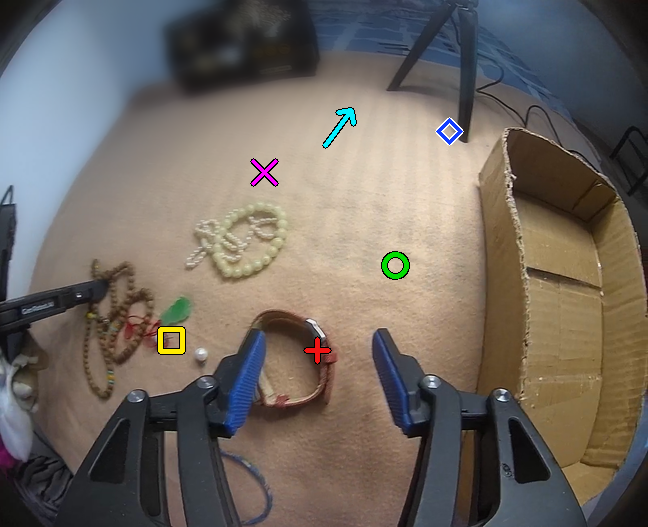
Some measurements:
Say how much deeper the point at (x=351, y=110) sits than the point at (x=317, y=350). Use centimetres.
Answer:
9 centimetres
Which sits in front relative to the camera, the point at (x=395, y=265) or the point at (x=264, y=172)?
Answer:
The point at (x=395, y=265)
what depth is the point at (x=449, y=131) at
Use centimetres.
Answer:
21 centimetres
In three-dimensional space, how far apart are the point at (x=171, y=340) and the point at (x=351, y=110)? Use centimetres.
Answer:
28 centimetres
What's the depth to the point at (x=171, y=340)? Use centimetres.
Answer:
16 centimetres
